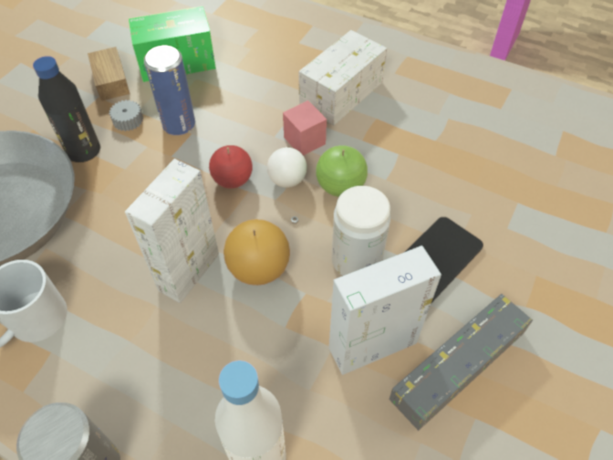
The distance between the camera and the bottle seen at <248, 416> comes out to 49 cm.
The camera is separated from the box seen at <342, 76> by 90 cm.
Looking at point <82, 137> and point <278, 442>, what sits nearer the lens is point <278, 442>.
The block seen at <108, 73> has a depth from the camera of 96 cm.
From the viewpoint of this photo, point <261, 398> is 49 cm away.
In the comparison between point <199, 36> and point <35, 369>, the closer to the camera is point <35, 369>.
